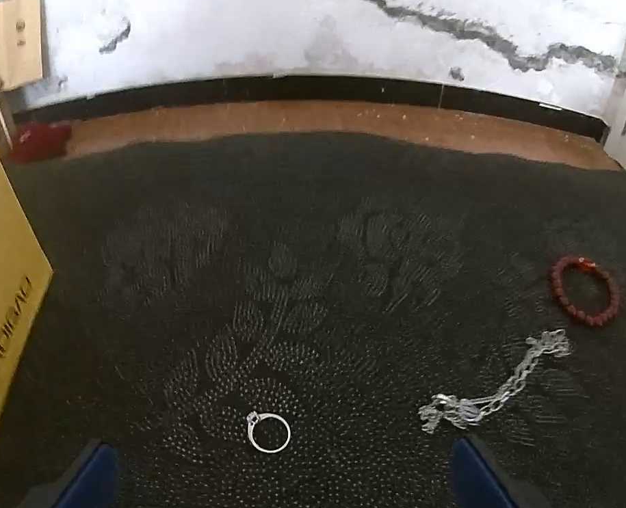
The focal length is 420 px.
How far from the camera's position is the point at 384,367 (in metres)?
0.207

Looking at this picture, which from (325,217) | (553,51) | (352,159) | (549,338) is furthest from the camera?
(553,51)

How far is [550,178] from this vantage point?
0.360 metres

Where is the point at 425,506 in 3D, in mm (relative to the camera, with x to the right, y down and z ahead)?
(52, 108, 155)

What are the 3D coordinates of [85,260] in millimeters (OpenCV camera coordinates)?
(-151, 0, 253)

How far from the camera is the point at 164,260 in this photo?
255 mm

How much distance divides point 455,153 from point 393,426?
27.3 cm

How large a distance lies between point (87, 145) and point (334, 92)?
88.3cm

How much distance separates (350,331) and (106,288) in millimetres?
149

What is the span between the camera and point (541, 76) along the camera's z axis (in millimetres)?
1393

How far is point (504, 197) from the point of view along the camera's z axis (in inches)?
12.85

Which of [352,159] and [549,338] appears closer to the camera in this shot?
[549,338]

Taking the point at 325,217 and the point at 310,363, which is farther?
the point at 325,217

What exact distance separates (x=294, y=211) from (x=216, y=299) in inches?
3.59

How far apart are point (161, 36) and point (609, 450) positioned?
1545mm

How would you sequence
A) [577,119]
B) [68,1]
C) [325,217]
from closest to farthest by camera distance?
[325,217], [68,1], [577,119]

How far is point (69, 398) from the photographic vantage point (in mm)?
181

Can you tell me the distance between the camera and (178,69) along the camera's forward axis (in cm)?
135.0

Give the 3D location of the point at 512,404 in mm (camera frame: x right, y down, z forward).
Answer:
(107, 74, 192)

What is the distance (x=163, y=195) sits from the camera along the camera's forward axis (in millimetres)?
304

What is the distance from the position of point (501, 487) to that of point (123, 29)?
1.576 meters

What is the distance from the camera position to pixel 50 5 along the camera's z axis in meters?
1.079

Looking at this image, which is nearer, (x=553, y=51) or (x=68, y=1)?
(x=68, y=1)
